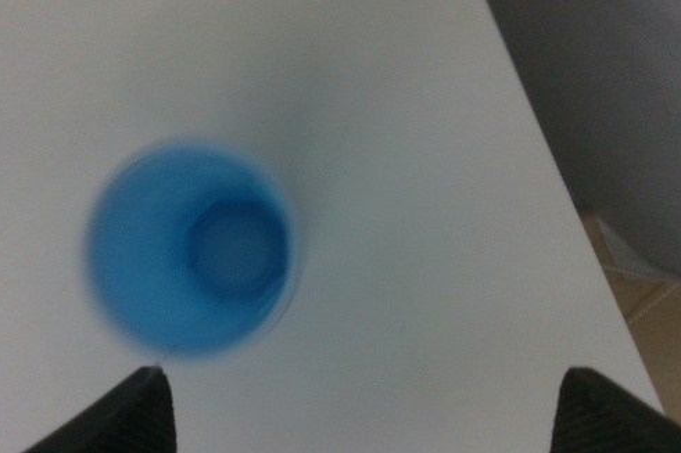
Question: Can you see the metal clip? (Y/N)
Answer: N.

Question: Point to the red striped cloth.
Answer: There isn't a red striped cloth in this view.

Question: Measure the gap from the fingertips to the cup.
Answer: The distance separating the cup from the fingertips is 6.4 inches.

